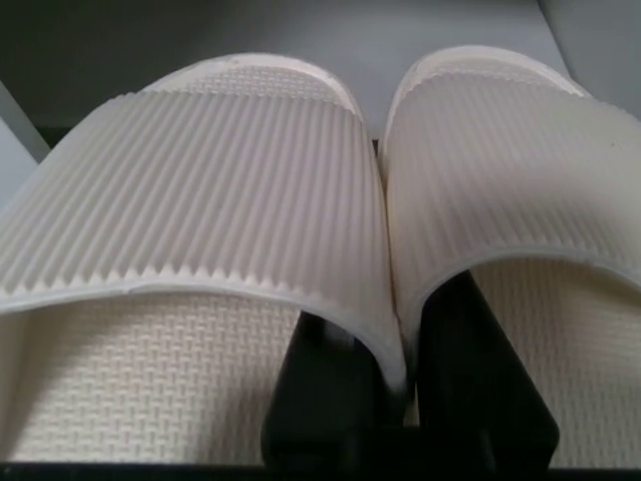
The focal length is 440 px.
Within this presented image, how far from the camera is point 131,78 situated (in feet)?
0.975

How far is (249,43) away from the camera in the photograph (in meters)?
0.307

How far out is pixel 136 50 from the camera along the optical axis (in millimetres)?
305

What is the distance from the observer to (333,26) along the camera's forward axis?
312 mm

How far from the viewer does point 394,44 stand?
11.77 inches

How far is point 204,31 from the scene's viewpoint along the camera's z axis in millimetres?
313
